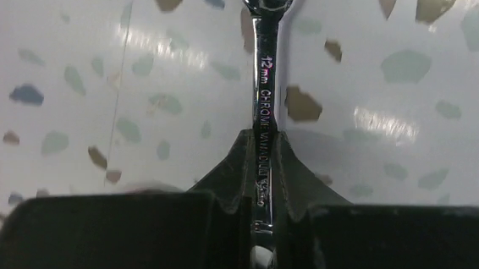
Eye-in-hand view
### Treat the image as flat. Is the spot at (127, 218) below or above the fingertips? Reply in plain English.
The spot at (127, 218) appears below the fingertips in the image.

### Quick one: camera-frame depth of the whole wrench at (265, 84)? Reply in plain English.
5.6in, roughly.

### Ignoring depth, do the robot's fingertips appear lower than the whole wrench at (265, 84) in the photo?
Yes.

